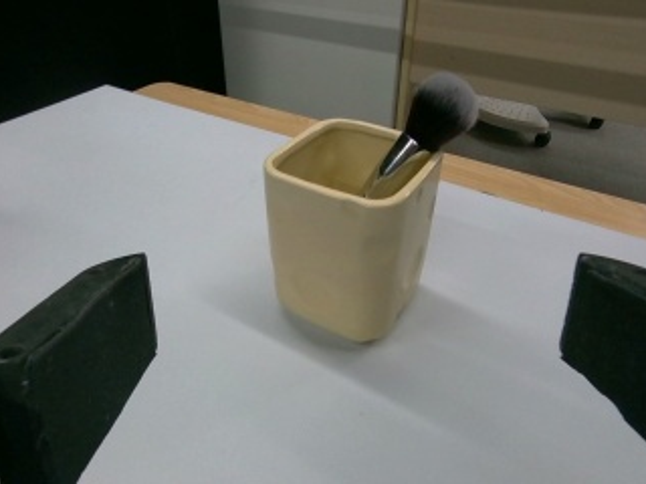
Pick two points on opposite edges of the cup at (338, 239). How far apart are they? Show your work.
Real size: about 12.8 cm
Opposite edges: (321, 325), (362, 124)
Size in the image = sqrt((362 - 321)^2 + (325 - 124)^2) = 205 px
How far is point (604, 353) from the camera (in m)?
0.081
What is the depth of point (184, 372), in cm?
26.2
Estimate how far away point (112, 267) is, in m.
0.077
